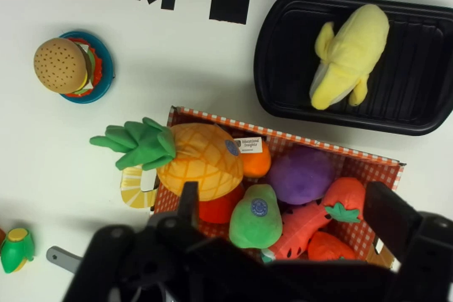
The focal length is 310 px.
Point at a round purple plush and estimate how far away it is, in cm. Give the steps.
Position in the image: (301, 174)
Endpoints: (275, 192), (329, 155)
Size in the image = sqrt((329 - 275)^2 + (192 - 155)^2) = 65 px
Physical size ≈ 8.4 cm
Distance = focal length * physical size / size in the image = 310 * 8.4 / 65 = 40.1 cm
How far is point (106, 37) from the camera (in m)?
0.434
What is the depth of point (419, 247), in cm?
9.3
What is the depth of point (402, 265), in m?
0.085
